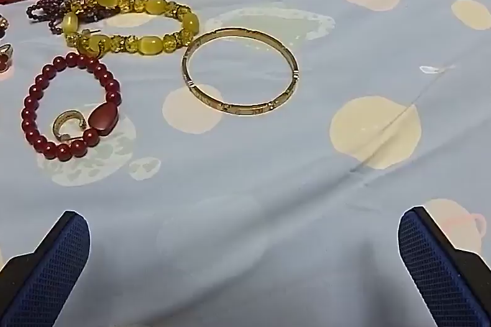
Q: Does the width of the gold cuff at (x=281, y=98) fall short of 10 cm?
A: Yes.
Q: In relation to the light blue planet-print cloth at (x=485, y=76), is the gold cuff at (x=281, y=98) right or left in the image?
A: Left.
